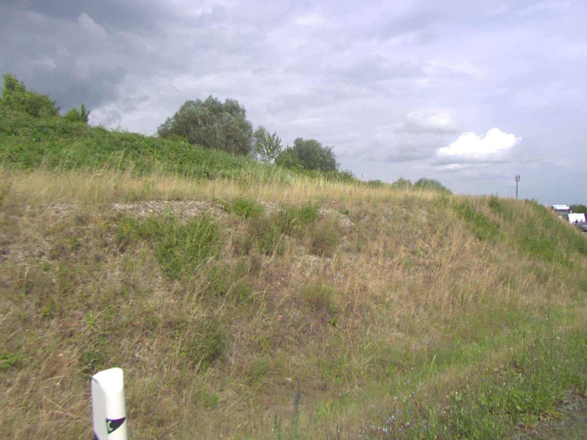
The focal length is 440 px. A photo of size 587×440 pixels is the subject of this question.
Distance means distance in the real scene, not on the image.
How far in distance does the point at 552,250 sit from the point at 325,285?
1177cm

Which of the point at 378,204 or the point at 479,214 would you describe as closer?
the point at 378,204

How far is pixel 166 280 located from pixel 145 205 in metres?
1.85

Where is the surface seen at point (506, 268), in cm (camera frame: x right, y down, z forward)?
(571, 126, 1151)

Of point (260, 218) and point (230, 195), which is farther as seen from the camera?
point (230, 195)

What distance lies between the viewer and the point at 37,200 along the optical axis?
654cm

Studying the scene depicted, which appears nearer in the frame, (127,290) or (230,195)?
(127,290)

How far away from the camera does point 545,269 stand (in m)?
12.2

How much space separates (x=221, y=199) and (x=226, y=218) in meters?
0.64

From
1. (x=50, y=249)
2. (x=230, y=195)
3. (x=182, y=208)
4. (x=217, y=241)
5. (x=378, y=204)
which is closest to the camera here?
(x=50, y=249)

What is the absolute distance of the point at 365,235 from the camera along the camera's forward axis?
9.81 m

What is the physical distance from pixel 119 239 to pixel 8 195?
2.11 m

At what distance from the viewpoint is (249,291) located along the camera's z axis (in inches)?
243

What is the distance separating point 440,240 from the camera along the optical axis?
1171cm

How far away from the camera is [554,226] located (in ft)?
69.3

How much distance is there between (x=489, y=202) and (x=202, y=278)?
1771 cm

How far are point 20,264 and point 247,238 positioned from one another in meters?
3.32

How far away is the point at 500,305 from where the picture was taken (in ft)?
29.5

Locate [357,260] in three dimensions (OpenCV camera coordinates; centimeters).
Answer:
(127, 78, 851)

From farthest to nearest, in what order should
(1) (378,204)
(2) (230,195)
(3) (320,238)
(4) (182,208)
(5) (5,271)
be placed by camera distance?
1. (1) (378,204)
2. (2) (230,195)
3. (3) (320,238)
4. (4) (182,208)
5. (5) (5,271)

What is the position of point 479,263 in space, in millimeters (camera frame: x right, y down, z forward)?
(4972, 1104, 11457)

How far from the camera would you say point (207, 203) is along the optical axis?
27.4 feet

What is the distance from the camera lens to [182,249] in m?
6.54
